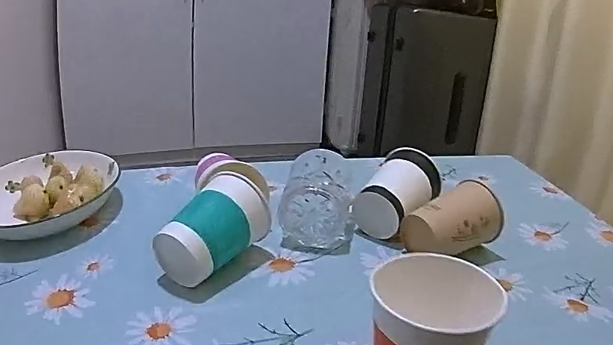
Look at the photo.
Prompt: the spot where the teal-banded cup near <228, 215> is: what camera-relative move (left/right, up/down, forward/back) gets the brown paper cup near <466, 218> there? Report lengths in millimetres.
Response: 211 mm left, then 1 mm up, then 46 mm back.

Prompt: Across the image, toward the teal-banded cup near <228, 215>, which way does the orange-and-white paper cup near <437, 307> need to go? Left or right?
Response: Left.

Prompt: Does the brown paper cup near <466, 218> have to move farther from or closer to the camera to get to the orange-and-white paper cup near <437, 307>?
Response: Closer.

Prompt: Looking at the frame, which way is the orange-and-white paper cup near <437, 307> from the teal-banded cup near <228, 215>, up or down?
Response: Down.

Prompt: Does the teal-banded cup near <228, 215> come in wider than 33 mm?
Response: Yes.

